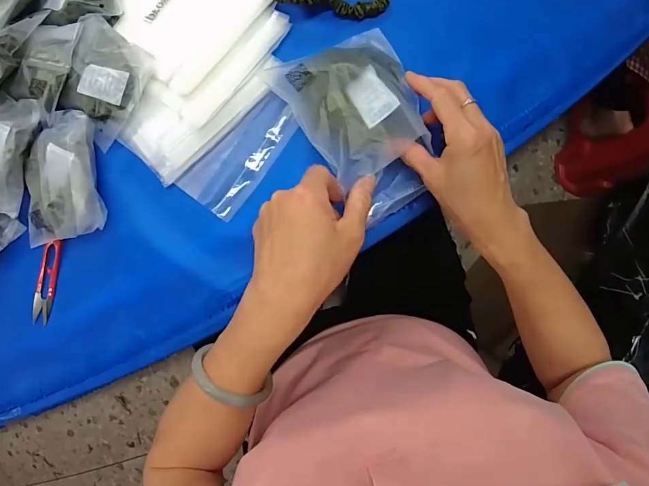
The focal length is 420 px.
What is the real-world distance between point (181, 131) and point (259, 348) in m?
0.210

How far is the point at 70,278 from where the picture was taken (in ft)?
1.202

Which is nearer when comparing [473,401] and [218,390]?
[473,401]

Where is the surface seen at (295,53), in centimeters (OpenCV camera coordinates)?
(-2.1, -17.7, 36.2)

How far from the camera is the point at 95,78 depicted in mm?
330

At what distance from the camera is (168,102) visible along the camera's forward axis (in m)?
0.364

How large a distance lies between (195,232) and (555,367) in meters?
0.372

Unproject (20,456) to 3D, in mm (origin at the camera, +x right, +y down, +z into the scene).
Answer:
(-1105, 898, 1152)

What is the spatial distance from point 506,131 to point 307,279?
25.3 centimetres

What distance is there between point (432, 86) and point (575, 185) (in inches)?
40.18

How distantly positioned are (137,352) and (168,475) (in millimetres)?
133

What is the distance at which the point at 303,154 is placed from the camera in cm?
38.0

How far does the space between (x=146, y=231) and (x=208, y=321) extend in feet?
0.344

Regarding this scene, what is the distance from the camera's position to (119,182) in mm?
367

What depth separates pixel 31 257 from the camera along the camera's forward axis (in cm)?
35.7

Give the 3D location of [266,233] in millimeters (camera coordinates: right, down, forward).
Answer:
(-43, -7, 309)

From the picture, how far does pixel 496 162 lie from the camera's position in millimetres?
306

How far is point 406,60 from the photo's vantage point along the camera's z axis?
0.371 m

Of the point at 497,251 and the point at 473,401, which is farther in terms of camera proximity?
the point at 497,251

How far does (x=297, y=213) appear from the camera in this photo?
296 millimetres
